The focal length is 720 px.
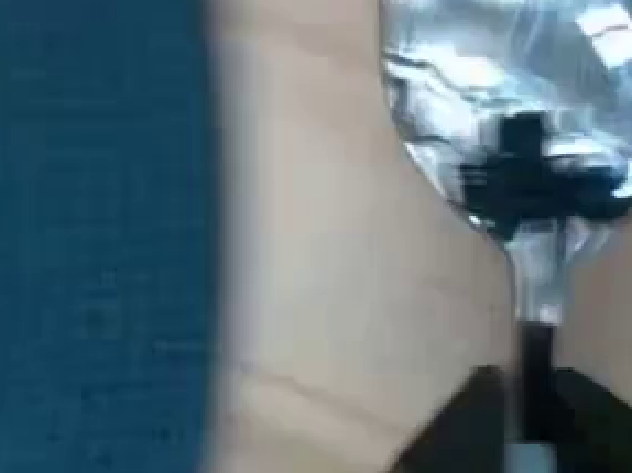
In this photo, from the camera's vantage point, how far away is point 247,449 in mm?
126

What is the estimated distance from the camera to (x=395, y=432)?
11.6 cm

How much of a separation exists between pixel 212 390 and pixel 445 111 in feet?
0.211

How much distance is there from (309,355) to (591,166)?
5.7cm

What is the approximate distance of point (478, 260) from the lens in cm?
10.8

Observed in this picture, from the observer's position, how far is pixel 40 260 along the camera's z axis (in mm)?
142

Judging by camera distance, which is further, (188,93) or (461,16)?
(188,93)

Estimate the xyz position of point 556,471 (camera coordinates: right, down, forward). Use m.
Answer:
(0.032, 0.032, 0.091)

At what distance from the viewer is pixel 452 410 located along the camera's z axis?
0.084 metres

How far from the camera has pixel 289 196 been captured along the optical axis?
0.121 metres

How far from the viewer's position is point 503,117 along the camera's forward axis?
8.9 centimetres

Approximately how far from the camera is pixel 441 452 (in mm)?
73

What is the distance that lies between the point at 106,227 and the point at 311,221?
38 mm

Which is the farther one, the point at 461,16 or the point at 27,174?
the point at 27,174

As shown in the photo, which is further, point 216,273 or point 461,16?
point 216,273

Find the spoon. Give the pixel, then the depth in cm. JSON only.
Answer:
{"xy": [525, 91], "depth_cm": 8.8}

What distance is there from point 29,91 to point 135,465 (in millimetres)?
69

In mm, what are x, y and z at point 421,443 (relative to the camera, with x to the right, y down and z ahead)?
(12, 22, 76)
